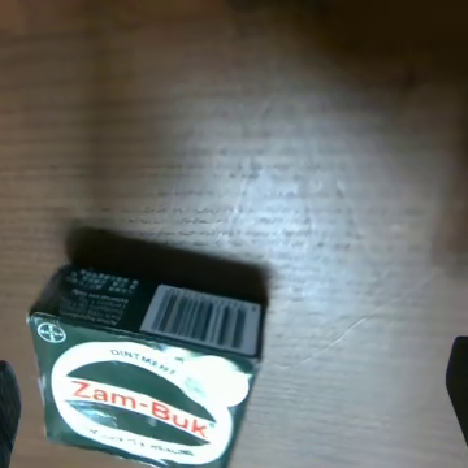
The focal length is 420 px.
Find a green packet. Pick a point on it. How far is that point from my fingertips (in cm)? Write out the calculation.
Where the fingertips would meet: at (219, 386), depth ≈ 9.5 cm
Green packet: at (147, 345), depth ≈ 10.9 cm
Forward = object depth − fingertip depth = 10.9 − 9.5 = 1.4 cm
Right of the fingertips ≈ -1.9 cm
Down from the fingertips ≈ -0.6 cm
Straight-line distance = √(forward² + right² + down²) = √(1.4² + (-1.9)² + (-0.6)²) = 2.4 cm
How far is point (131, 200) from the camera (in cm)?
11.6
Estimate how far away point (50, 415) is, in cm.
13.4
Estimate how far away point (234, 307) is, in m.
0.121
